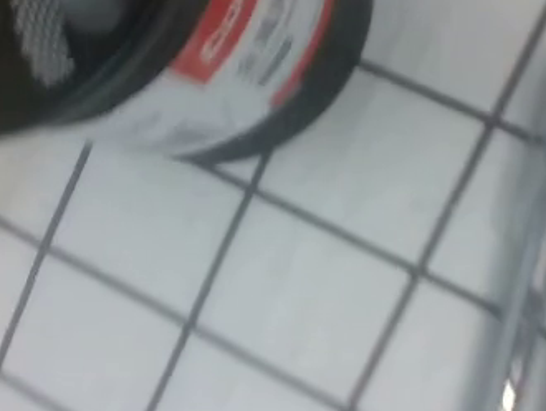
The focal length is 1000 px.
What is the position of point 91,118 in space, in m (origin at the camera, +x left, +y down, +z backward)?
(0.031, -0.015, -0.173)

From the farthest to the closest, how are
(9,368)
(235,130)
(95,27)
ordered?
(9,368) > (235,130) > (95,27)

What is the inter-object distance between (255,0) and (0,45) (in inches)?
1.83

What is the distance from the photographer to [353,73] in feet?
0.827

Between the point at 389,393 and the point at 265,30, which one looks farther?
the point at 389,393

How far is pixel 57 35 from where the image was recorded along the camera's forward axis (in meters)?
0.180

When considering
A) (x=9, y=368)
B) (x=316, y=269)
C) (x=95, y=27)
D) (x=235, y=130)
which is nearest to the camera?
(x=95, y=27)

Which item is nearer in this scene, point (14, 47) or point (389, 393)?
point (14, 47)

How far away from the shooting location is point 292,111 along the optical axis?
235 mm

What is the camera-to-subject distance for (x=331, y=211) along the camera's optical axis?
25.4cm

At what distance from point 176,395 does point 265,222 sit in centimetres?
5.4

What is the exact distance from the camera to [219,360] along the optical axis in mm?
265

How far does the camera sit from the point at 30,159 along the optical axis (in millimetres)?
285

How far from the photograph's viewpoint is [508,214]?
9.37 inches

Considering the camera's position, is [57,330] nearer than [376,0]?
No

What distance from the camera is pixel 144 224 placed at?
27.3 centimetres

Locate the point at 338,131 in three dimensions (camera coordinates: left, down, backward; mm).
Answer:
(-17, -19, -254)

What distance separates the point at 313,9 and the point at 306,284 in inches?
3.00

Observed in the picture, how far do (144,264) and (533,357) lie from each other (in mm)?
106

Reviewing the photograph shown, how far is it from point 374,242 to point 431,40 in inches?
2.02

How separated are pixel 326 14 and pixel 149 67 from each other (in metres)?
0.060

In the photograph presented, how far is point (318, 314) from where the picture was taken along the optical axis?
0.838 feet

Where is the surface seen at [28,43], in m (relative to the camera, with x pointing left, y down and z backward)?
(0.043, -0.029, -0.182)
